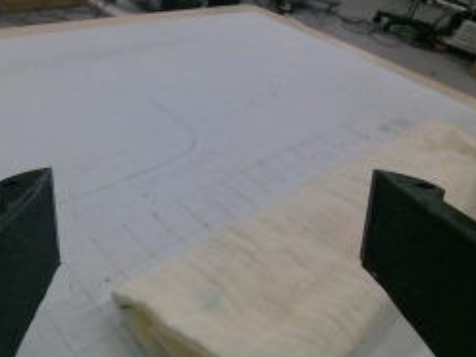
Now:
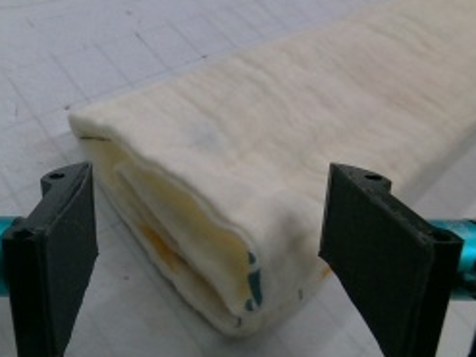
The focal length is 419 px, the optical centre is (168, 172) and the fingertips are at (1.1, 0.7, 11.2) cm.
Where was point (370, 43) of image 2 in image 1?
[330, 207]
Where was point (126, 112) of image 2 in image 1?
[153, 288]
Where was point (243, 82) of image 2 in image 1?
[236, 251]
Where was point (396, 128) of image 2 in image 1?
[355, 276]
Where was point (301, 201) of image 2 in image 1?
[287, 343]
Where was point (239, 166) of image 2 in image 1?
[239, 321]
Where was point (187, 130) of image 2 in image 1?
[198, 296]
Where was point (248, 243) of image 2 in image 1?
out of view
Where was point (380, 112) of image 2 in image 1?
[342, 265]
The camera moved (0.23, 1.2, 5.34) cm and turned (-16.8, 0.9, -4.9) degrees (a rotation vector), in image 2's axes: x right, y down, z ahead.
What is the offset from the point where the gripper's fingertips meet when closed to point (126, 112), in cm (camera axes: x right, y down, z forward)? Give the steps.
Same point in image 1: (153, 288)
Lens distortion: small
Corrected for the turn = (153, 288) rotated by (16.8, -0.9, 4.9) degrees = (143, 161)
Parallax in y = 161 − 112 = 49 px
Pixels from centre = 161 − 172 = -11 px
Depth = (focal length × move down − pixels from centre × move ahead) ÷ parallax = (419 × 1.2 − (-11) × 5.34) ÷ 49 = (502.8 − (-58.74)) ÷ 49 = 561.54 ÷ 49 = 11.5 cm
Right of the camera = (x − centre x) × depth ÷ focal length = (126 − 168) × 11.5 ÷ 419 = -1.2 cm
Down from the camera = (y − centre y) × depth ÷ focal length = (112 − 172) × 11.5 ÷ 419 = -1.6 cm
Offset = (right, down, depth) − fingertips = (-1.2, -1.6, 11.5) − (1.1, 0.7, 11.2) = (-2.3, -2.3, 0.3) cm
Between the fingers? no
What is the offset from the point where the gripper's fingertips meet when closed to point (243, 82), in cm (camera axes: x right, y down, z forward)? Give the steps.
Same point in image 1: (236, 251)
Lens distortion: small
Corrected for the turn = (236, 251) rotated by (16.8, -0.9, 4.9) degrees = (227, 132)
Parallax in y = 132 − 82 = 50 px
Pixels from centre = 132 − 172 = -40 px
Depth = (focal length × move down − pixels from centre × move ahead) ÷ parallax = (419 × 1.2 − (-40) × 5.34) ÷ 50 = (502.8 − (-213.6)) ÷ 50 = 716.4 ÷ 50 = 14.3 cm
Right of the camera = (x − centre x) × depth ÷ focal length = (243 − 168) × 14.3 ÷ 419 = 2.6 cm
Down from the camera = (y − centre y) × depth ÷ focal length = (82 − 172) × 14.3 ÷ 419 = -3.1 cm
Offset = (right, down, depth) − fingertips = (2.6, -3.1, 14.3) − (1.1, 0.7, 11.2) = (1.5, -3.8, 3.1) cm
Between the fingers? no
